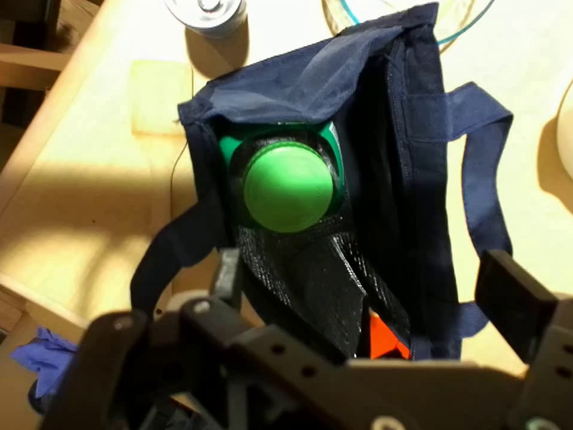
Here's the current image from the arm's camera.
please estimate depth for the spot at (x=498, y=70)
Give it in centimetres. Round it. 47cm.
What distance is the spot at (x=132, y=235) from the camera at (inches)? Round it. 19in.
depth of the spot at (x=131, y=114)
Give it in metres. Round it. 0.45m.
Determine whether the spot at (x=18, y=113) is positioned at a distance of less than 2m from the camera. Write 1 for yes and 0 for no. 1
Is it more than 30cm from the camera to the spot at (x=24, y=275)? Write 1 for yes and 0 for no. 1
